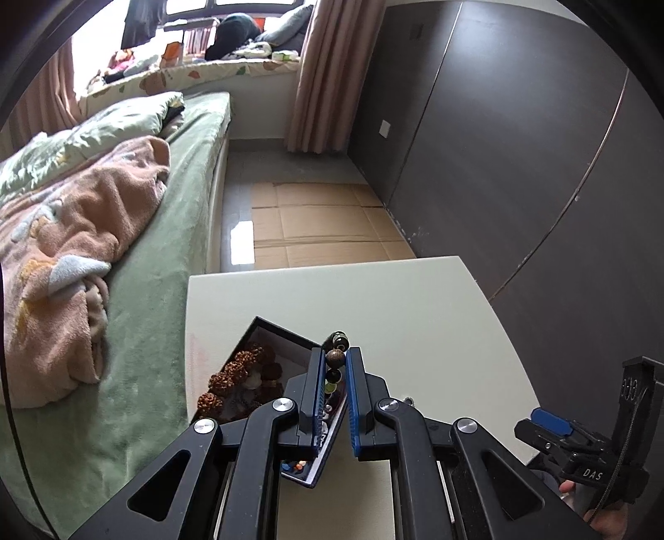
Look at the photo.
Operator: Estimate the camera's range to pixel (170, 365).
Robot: 0.228 m.
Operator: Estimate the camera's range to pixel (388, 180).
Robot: 1.244 m.
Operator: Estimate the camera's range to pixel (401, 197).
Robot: 1.152 m.
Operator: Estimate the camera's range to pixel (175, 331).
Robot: 0.254 m.
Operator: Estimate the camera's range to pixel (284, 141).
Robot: 1.496 m.
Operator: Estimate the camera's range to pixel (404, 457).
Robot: 0.051 m.
